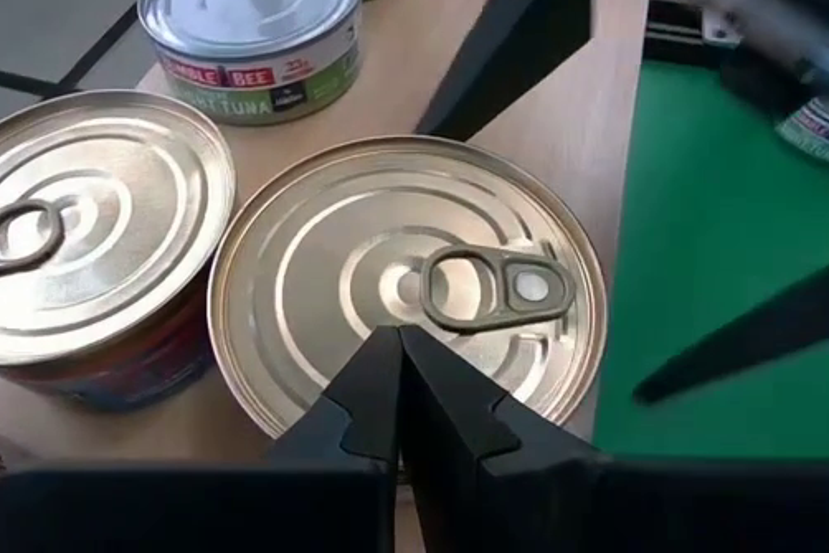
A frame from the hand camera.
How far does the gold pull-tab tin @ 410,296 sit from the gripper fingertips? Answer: 2.8 cm.
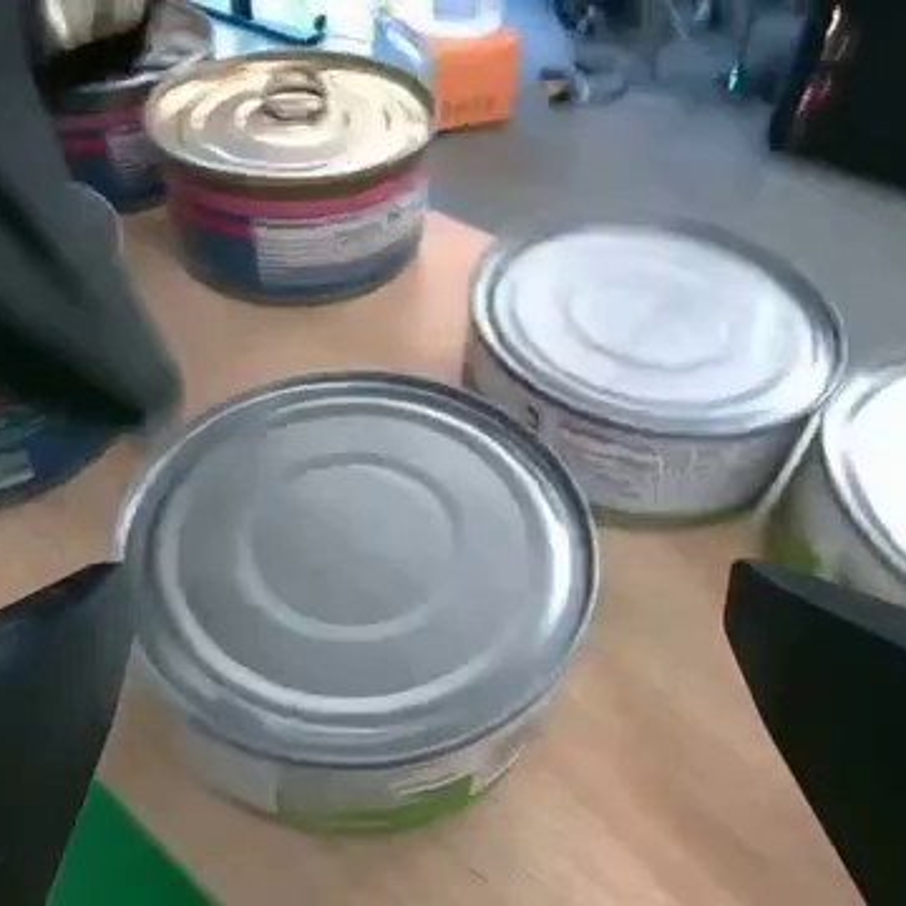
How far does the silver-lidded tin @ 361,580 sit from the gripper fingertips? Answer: 2.5 cm.
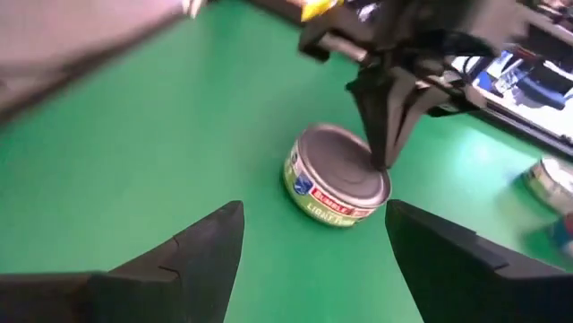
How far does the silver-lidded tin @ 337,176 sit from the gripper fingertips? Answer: 10.7 cm.
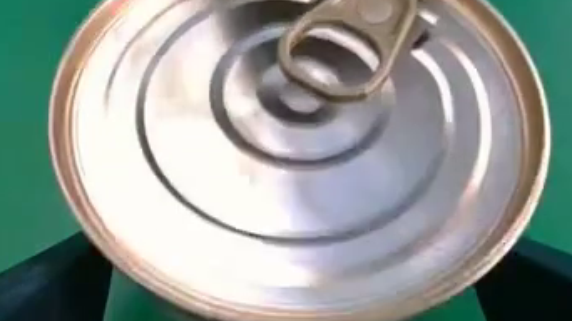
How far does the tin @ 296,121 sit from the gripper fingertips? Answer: 3.1 cm.
